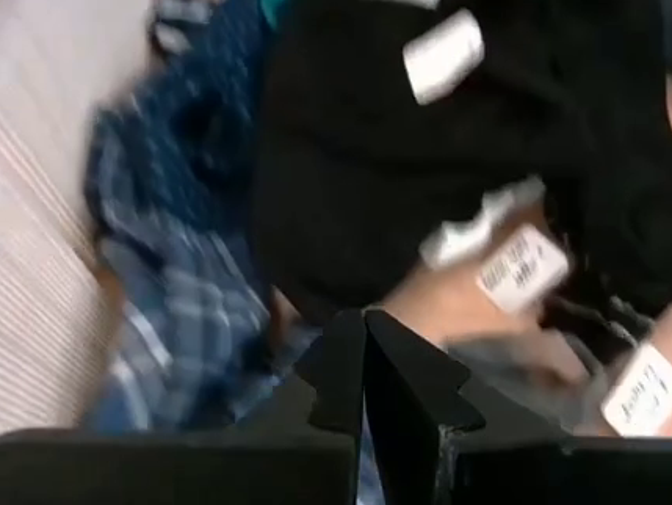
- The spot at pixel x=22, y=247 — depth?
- The depth of the spot at pixel x=22, y=247 is 22.9 cm.
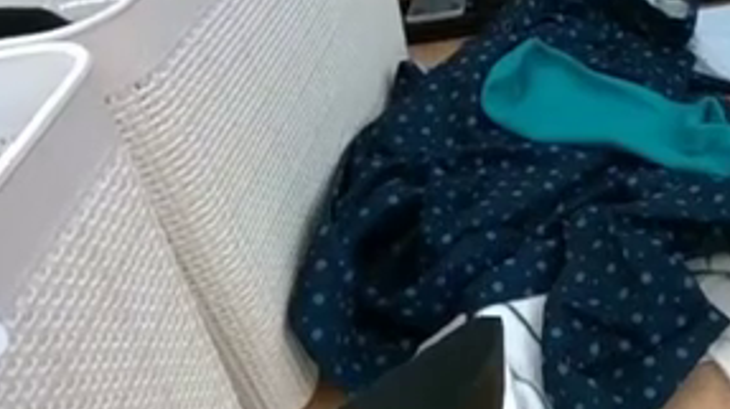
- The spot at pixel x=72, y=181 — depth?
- The depth of the spot at pixel x=72, y=181 is 25.3 cm.
